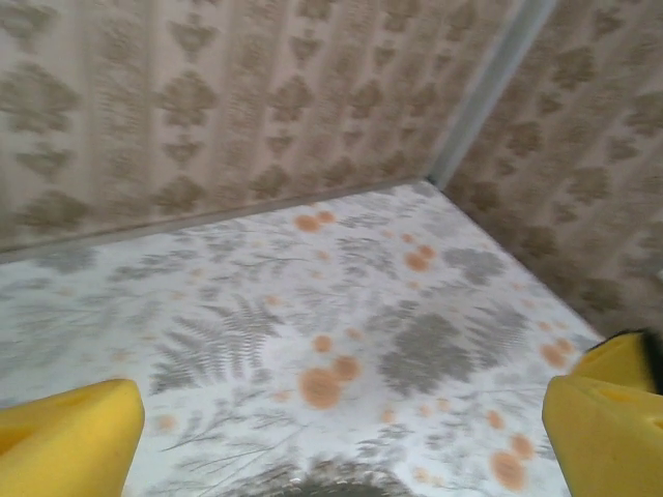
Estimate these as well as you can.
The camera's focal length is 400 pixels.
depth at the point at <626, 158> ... 63.5 centimeters
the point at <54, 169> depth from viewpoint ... 41.8 centimeters
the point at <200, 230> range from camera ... 53.9 centimeters
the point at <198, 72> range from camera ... 43.9 centimeters
